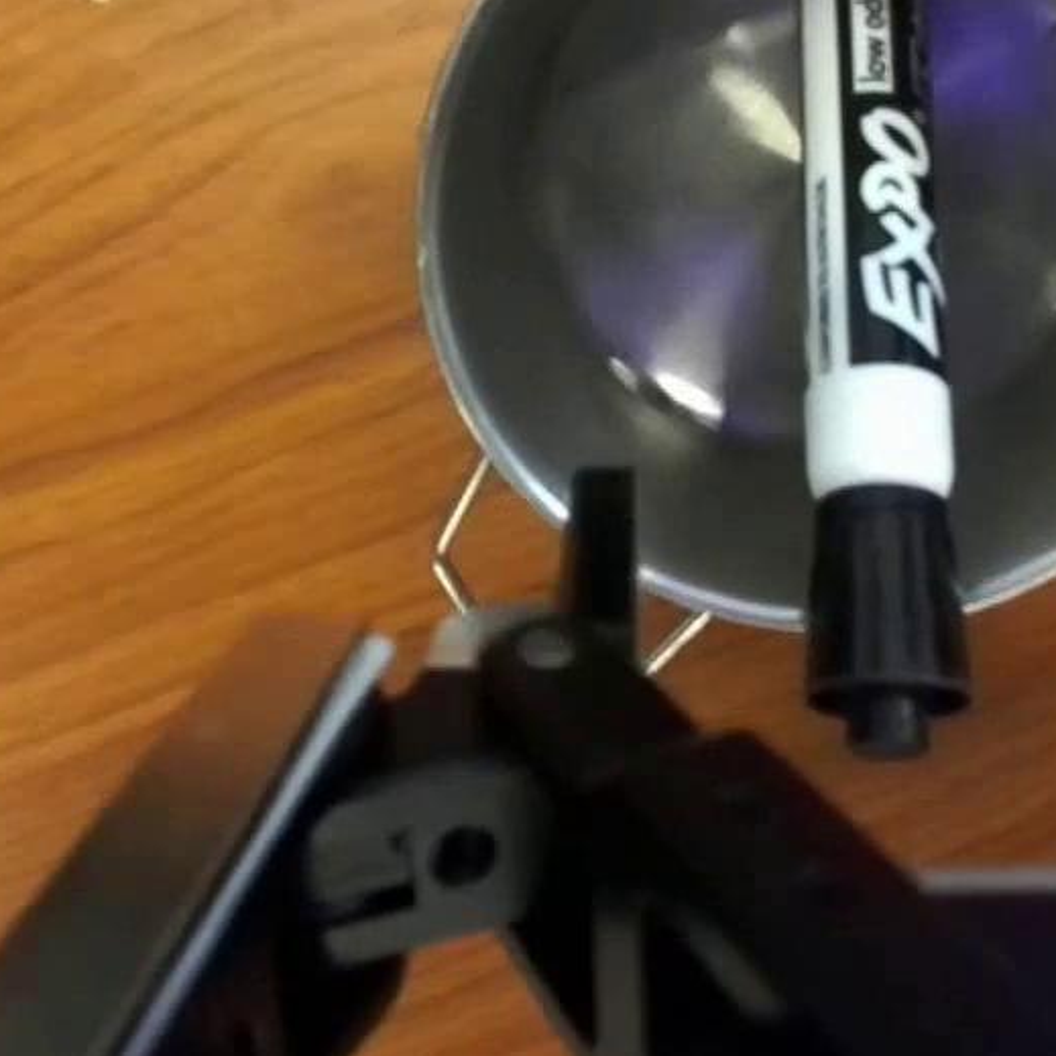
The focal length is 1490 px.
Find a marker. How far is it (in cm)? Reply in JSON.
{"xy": [884, 599], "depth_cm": 17.3}
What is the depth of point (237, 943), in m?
0.091
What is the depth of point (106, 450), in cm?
26.1
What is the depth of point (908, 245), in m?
0.191
